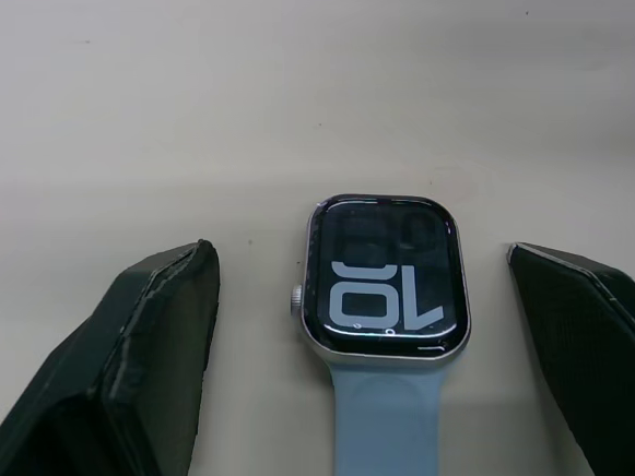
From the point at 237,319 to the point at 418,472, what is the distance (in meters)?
0.049

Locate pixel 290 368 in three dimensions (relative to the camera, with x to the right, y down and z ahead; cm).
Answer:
(-0.6, 2.9, 9.7)

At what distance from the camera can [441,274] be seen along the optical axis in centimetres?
9.0

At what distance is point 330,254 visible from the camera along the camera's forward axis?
3.65 inches

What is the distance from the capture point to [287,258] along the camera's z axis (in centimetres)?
10.8

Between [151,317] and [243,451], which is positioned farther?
[243,451]

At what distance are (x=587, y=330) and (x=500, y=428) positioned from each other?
1.27 inches

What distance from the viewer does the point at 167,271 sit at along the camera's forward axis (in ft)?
0.244

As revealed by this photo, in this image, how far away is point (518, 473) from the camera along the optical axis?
86 millimetres

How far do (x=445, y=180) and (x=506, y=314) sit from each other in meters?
0.039

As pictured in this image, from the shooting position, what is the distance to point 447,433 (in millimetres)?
91

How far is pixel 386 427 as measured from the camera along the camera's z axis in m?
0.085

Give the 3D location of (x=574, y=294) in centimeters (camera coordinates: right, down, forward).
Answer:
(4.5, 1.0, 7.4)

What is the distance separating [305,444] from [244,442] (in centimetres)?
1.3

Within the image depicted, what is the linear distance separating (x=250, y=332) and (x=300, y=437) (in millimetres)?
25

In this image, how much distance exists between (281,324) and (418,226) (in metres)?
0.039

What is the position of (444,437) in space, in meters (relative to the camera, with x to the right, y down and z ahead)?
(0.027, 0.042, 0.091)

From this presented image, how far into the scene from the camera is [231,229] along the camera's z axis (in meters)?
0.110

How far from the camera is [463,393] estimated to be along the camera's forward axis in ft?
0.313

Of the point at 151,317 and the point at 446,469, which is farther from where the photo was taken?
the point at 446,469
